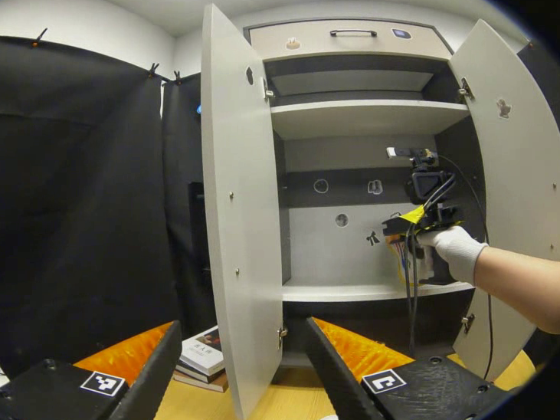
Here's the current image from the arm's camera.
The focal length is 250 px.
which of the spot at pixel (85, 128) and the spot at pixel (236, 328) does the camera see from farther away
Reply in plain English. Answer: The spot at pixel (85, 128) is farther.
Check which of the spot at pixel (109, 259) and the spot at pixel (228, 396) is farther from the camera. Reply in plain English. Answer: The spot at pixel (109, 259) sits farther back.
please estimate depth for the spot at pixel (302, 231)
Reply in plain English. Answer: It's roughly 690 millimetres from the lens.
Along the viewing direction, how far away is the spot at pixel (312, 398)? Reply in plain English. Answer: Roughly 426 millimetres from the viewpoint.
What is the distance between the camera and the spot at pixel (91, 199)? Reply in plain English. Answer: I'd say 669 millimetres.
